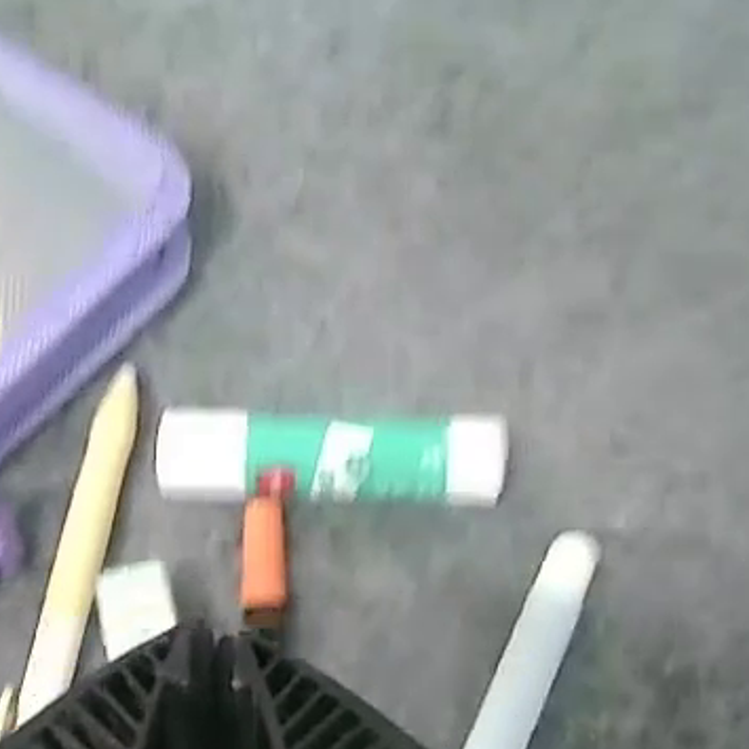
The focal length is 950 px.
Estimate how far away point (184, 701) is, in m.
0.117
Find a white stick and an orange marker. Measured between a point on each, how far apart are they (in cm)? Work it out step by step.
White stick: at (528, 659), depth ≈ 21.2 cm
Orange marker: at (264, 553), depth ≈ 22.5 cm
Difference across the image ≈ 6.2 cm
Depth difference = 22.5 - 21.2 = 1.3 cm
Straight-line distance = √(difference across the image² + depth difference²) = √(6.2² + 1.3²) = 6.3 cm
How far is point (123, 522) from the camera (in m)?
0.240
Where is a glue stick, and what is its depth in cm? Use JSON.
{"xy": [332, 456], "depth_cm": 22.4}
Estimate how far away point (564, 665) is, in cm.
21.8
